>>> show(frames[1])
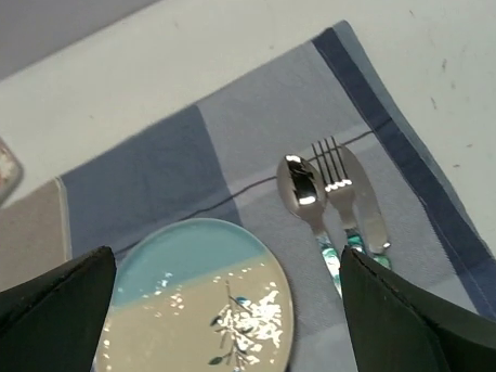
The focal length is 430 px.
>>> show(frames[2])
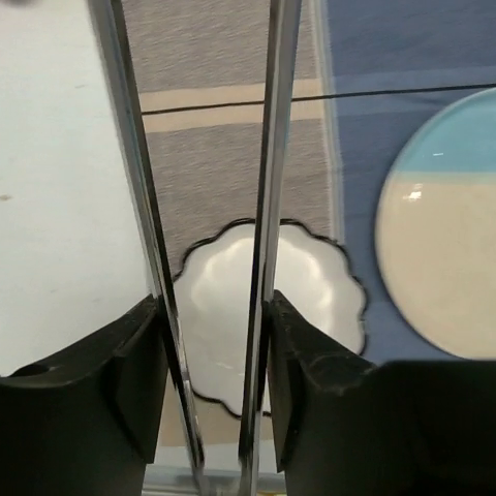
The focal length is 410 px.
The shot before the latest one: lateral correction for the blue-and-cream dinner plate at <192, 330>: left
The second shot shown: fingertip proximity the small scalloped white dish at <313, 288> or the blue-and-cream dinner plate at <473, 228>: small scalloped white dish
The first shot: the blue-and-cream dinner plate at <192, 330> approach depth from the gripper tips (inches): 3.2
